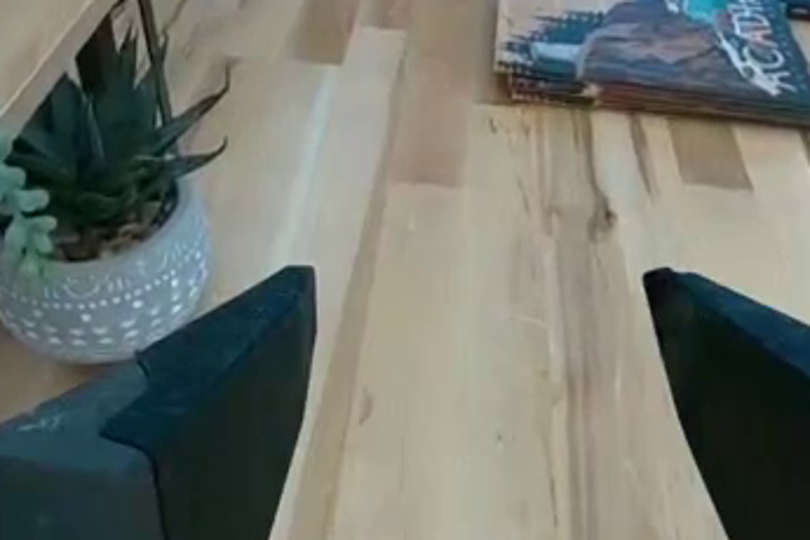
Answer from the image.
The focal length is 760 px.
the white ribbed pot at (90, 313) target offset from the gripper tips	left 15.0 cm, down 10.8 cm, forward 18.0 cm
